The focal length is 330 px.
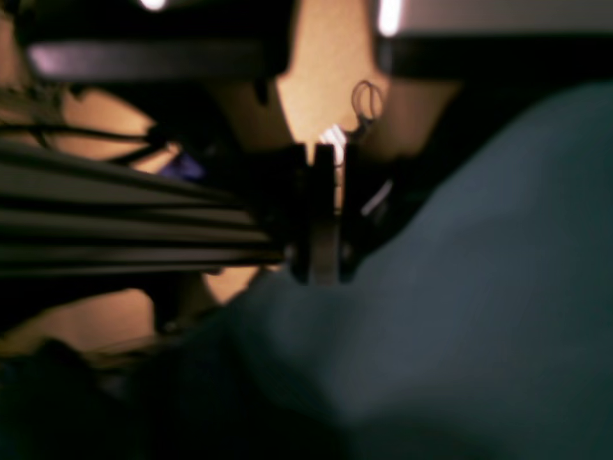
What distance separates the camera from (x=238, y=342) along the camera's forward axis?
18.0 centimetres

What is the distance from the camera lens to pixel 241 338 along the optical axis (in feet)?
0.59

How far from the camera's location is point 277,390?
16.8 centimetres

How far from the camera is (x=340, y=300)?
154 millimetres

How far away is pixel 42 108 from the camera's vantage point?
1793 millimetres

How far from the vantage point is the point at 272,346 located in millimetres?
170

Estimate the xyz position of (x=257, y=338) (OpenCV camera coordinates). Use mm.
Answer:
(-26, 57, 176)

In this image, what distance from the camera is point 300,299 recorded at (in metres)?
0.17

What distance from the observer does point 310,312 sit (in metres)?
0.16

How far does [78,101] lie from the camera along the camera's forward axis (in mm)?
1798
